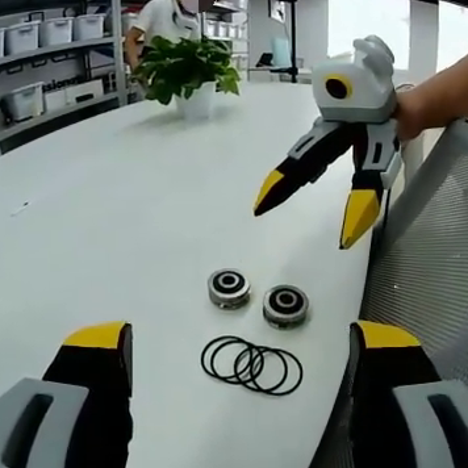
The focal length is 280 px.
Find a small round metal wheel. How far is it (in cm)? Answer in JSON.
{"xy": [229, 287], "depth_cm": 25.4}
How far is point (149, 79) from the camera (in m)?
0.815
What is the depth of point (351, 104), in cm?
24.5
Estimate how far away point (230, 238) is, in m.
0.352
